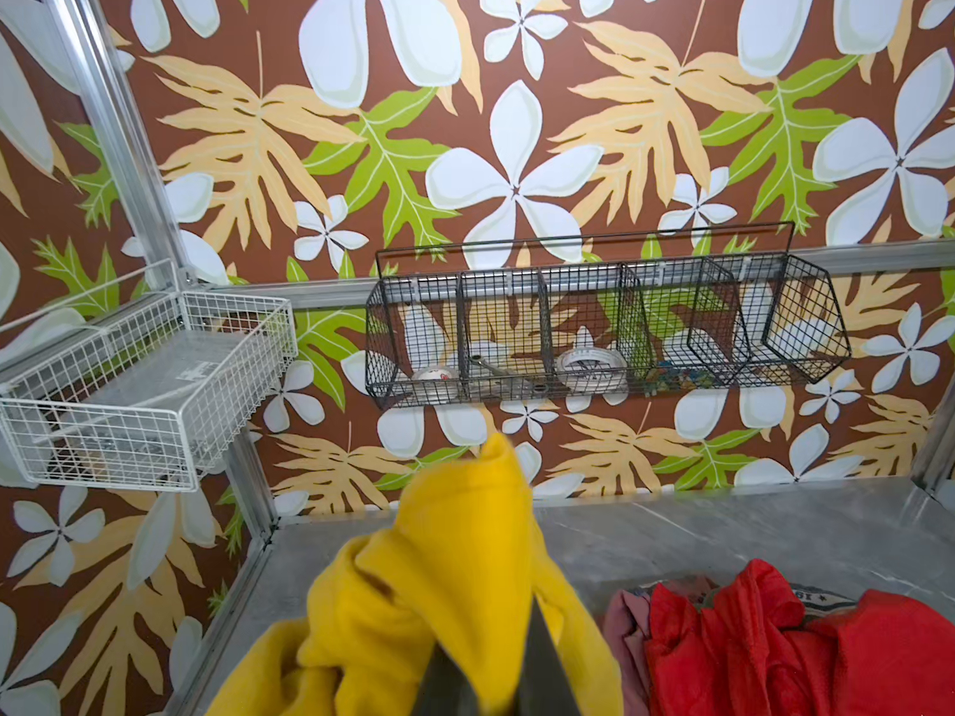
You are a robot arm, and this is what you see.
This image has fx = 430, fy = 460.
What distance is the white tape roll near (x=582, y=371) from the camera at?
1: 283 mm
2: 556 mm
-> 2
